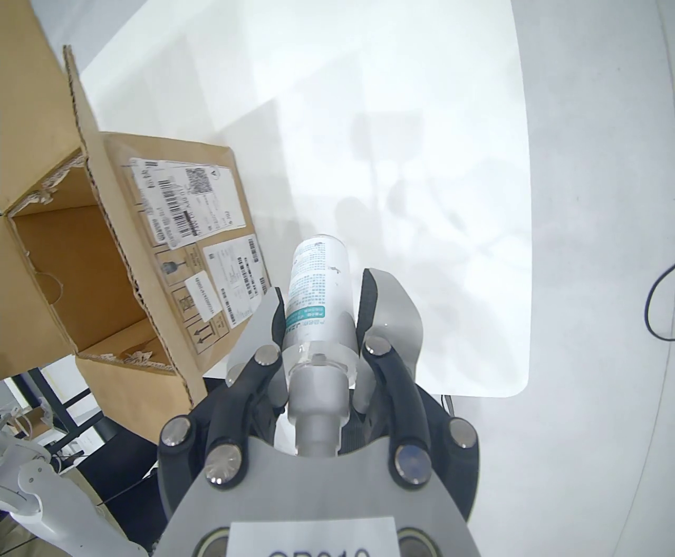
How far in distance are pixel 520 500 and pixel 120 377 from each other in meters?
1.538

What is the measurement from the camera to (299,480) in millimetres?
57

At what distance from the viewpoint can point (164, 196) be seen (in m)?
0.242

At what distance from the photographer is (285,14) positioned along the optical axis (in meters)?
0.258

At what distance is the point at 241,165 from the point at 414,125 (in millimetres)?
223

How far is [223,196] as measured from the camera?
31.5 cm

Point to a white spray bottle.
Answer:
[319,263]

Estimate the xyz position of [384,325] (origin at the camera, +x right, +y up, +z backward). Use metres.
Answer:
(0.019, -0.020, -0.098)

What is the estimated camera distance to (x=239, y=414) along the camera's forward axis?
0.224 ft

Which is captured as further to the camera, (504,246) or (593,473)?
(593,473)

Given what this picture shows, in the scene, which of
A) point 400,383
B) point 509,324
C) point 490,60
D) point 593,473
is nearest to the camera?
point 400,383

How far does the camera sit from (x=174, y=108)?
34.5 centimetres

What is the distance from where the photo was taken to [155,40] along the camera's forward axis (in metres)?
0.318

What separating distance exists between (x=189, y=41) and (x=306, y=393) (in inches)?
17.17

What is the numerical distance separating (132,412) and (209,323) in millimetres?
185

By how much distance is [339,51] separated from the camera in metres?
0.254

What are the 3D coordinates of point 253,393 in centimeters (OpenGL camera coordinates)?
(-2.3, -3.5, -7.5)

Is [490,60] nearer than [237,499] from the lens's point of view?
No
